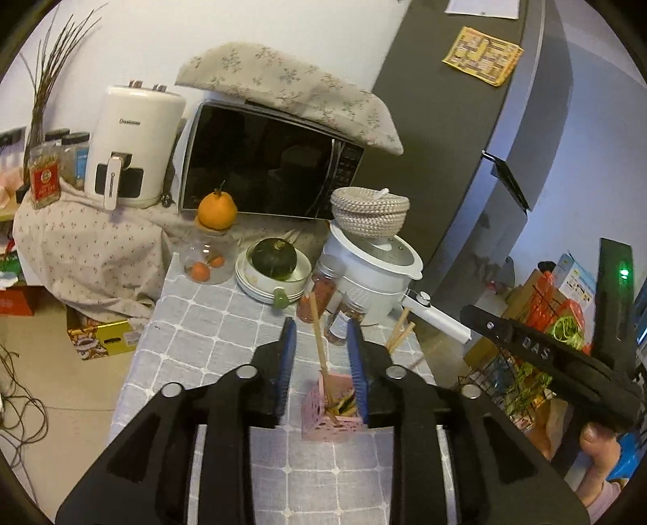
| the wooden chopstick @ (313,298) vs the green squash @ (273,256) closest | wooden chopstick |
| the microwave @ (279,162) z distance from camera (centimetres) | 55.0 |
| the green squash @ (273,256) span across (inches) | 4.0 |
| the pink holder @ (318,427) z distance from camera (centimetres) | 28.3 |
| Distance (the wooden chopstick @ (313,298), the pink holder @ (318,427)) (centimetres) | 17.9 |
